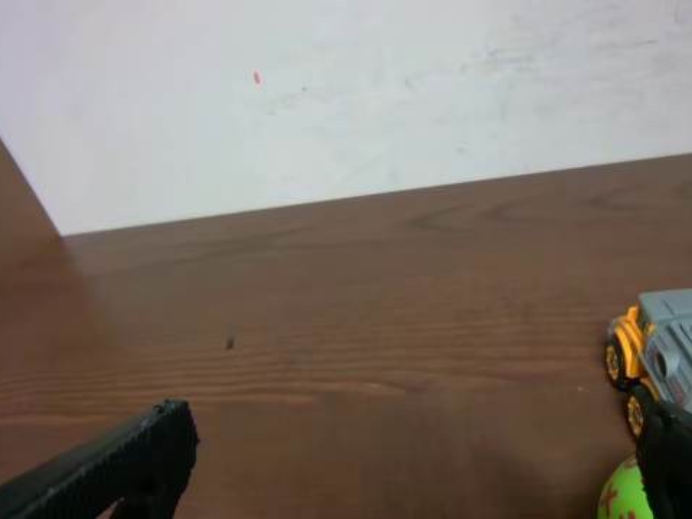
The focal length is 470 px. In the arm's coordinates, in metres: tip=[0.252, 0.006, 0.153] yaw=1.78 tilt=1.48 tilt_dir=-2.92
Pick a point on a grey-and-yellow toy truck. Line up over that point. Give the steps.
Grey-and-yellow toy truck: at (685, 361)
Going straight down, the gripper lands: below the picture
Gap right in the picture ≈ 0.122 m
Gap up in the picture ≈ 0.105 m
Picture right, in the arm's axes = (cos(yaw), sin(yaw)) = (cos(1.78), sin(1.78)) = (-0.208, 0.978)
Picture up, in the arm's axes = (-sin(yaw), cos(yaw)) = (-0.978, -0.208)
Move = gap right * picture right + gap up * picture up = 0.122 * (-0.208, 0.978) + 0.105 * (-0.978, -0.208) = (-0.128, 0.097) m
Goal = tip + move = (0.252, 0.006) + (-0.128, 0.097) = (0.124, 0.103) m
Distance to move = sqrt((-0.128)^2 + 0.097^2) = 0.161 m
Lined up to begin with (within 0.02 m)? 0.161 >= 0.02, so no
